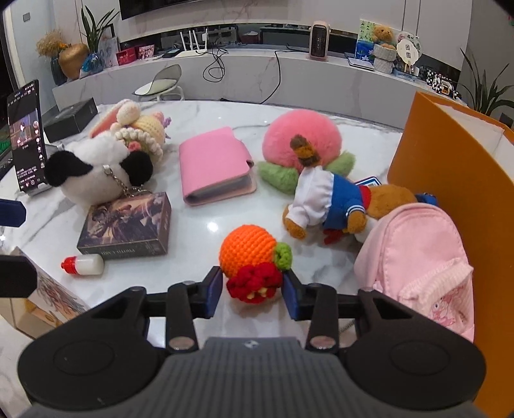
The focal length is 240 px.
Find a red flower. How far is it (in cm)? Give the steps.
Location: (252, 285)
Edges: (227, 289), (282, 279)
Span in the image = sqrt((282 - 227)**2 + (289 - 279)**2) = 56 px
True span ~ 3.0 cm
Distance from the camera = focal length * true span / span in the image = 240 * 3.0 / 56 = 12.9 cm
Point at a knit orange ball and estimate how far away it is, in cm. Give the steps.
Location: (249, 246)
Edges: (219, 258), (273, 237)
Span in the image = sqrt((273 - 219)**2 + (258 - 237)**2) = 58 px
True span ~ 3.3 cm
Distance from the camera = focal length * true span / span in the image = 240 * 3.3 / 58 = 13.7 cm
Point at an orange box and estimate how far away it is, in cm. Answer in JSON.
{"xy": [438, 159], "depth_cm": 16.3}
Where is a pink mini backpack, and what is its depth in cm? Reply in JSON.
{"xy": [413, 257], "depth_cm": 11.6}
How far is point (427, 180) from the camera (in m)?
0.18
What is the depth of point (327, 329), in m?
0.06
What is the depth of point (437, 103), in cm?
17.7
